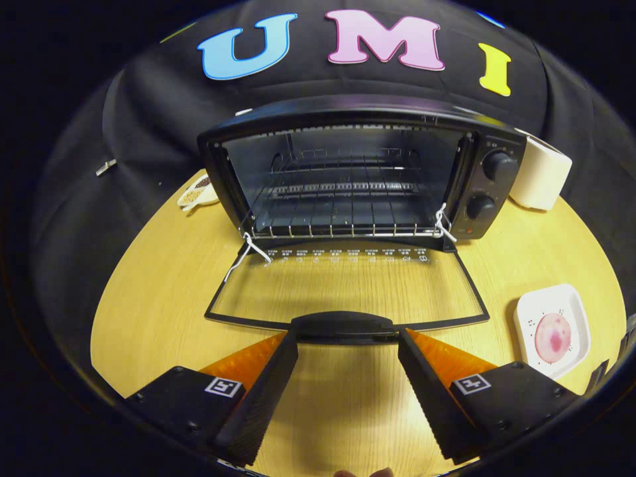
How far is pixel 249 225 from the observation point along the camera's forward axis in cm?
26.7

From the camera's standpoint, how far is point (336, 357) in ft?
0.621

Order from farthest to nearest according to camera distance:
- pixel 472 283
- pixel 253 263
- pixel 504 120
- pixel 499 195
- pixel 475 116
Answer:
pixel 504 120 > pixel 253 263 > pixel 472 283 > pixel 499 195 > pixel 475 116

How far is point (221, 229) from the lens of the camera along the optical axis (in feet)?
1.194

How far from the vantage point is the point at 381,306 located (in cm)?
22.2

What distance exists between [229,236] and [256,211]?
10.6 cm

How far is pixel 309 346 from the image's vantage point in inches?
7.96

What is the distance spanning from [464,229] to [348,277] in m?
0.170

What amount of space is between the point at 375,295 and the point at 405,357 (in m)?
0.122

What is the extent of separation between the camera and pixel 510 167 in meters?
0.142

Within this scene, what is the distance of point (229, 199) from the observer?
0.782 feet

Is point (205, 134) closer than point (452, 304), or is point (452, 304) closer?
point (205, 134)

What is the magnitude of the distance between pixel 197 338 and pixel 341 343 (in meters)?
0.185

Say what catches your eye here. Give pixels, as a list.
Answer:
- door handle (342, 326)
- food (552, 336)
- white square plate (573, 311)
- toaster oven (357, 175)
- wooden worktop (159, 291)
- wire rack (341, 211)

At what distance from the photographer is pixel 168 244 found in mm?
369

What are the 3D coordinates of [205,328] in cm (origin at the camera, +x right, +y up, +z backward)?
(-15.0, -12.7, -22.9)

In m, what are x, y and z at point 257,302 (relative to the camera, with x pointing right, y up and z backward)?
(-0.076, -0.088, -0.249)

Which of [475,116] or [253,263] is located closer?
[475,116]
